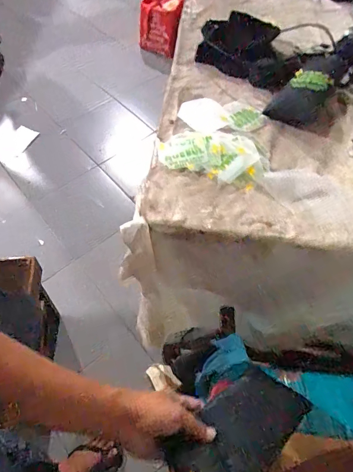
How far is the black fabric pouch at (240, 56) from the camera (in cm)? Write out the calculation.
Endpoints: (201, 29), (297, 69)
Physical size ≈ 23.4 cm
Size in the image = √((297 − 201)² + (69 − 29)²) = 104 px
Focal length ≈ 350 px
Depth = focal length × physical size / size in the image = 350 × 23.4 / 104 = 78.7 cm
